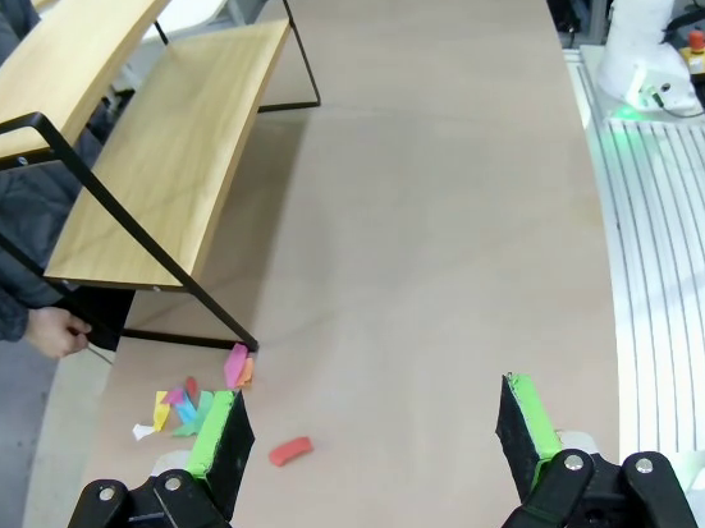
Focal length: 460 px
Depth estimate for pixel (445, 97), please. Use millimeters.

~657 mm

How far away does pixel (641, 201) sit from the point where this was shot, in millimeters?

~662 mm

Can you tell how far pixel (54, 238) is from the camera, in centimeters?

~60.0 cm

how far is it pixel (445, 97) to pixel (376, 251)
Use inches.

~11.0 in

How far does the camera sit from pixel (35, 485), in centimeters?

~132.3 cm

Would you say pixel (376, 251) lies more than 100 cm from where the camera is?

no

